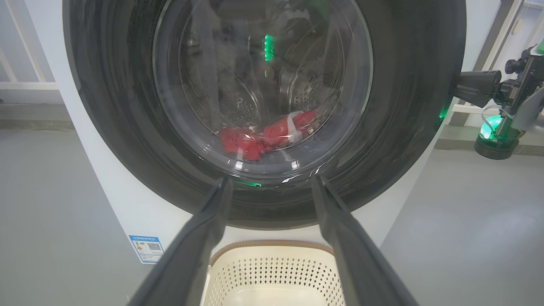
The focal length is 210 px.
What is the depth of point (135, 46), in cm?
25.1
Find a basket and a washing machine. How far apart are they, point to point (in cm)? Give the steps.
Basket: pixel (278, 272), depth ≈ 50.5 cm
Washing machine: pixel (265, 92), depth ≈ 37.6 cm
Gap in the image plane ≈ 39.6 cm
Depth gap = 50.5 - 37.6 = 12.9 cm
Distance = sqrt(gap in the image plane^2 + depth gap^2) = sqrt(39.6^2 + 12.9^2) = 41.6 cm
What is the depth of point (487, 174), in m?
1.023
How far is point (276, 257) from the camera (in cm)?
48.3
